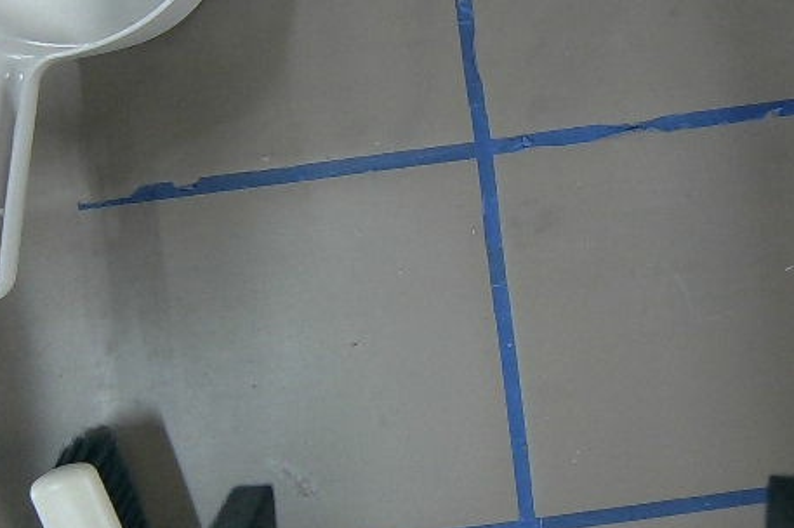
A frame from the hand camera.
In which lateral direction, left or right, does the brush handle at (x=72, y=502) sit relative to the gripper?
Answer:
Left.
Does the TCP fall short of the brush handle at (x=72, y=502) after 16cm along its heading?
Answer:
Yes.
